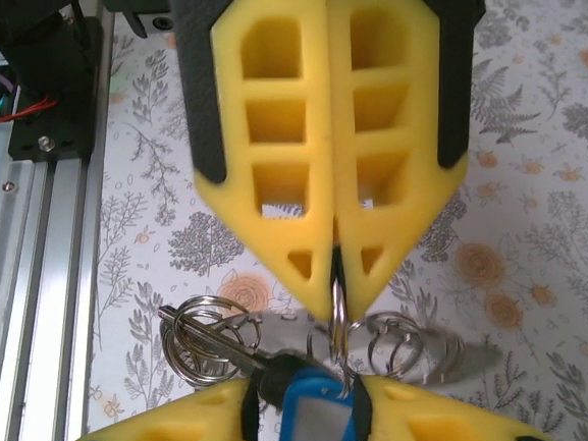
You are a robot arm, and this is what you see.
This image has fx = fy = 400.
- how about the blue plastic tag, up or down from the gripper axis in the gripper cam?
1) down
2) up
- 1
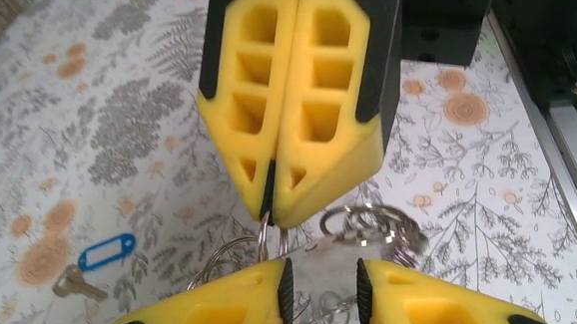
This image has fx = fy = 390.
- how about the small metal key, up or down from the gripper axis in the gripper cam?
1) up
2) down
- 2
